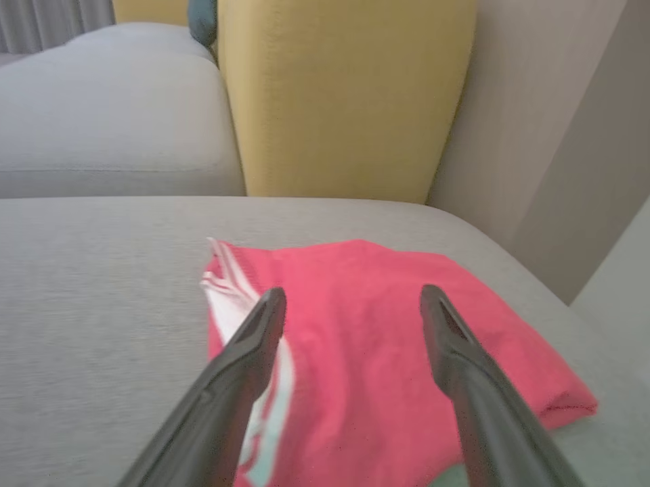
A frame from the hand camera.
[request] depth from camera for point x=434, y=132
[reply] Approximately 523 mm.
[request] depth from camera for the yellow backrest at x=348, y=95
[reply] Approximately 456 mm.
[request] depth from camera for point x=7, y=36
[reply] Approximately 2803 mm.
[request] depth from camera for point x=431, y=333
[reply] Approximately 88 mm.
[request] depth from camera for point x=523, y=335
[reply] Approximately 208 mm.
[request] depth from camera for point x=334, y=297
[reply] Approximately 199 mm.
